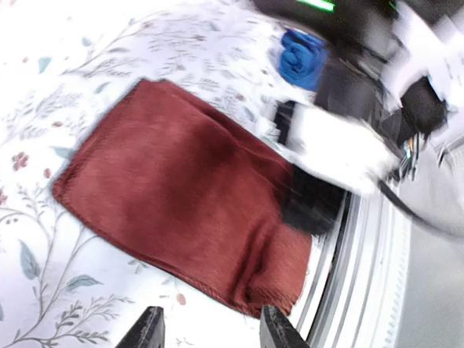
- Would moving the gripper 20 centimetres in its pointing direction leave it still before the cloth at (168,159)? Answer yes or no.
- no
- Please report the up or down distance, in the wrist camera image, between the gripper's pointing line and the cloth at (168,159).
- up: 1.1 centimetres
- does the tool need to go right to center on the cloth at (168,159)
Answer yes or no.
- no
